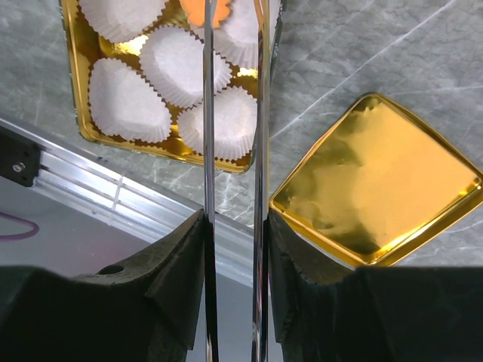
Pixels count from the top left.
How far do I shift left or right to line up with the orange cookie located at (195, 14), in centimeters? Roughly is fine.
left 4cm
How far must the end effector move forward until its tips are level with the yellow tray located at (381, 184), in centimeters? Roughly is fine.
about 12cm
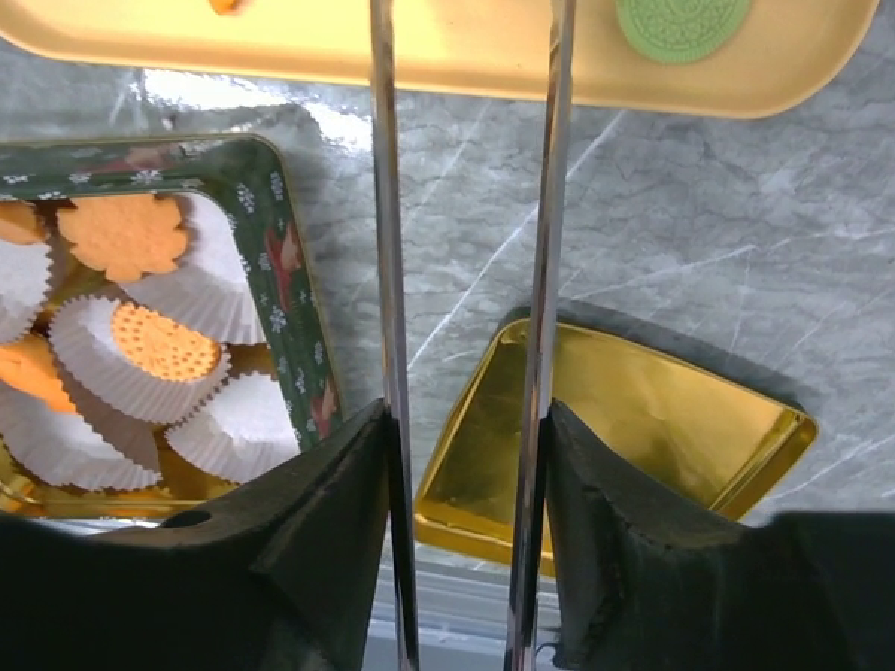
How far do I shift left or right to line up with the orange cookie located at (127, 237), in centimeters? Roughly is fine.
left 14cm
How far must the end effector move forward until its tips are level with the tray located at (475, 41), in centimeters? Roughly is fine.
about 13cm
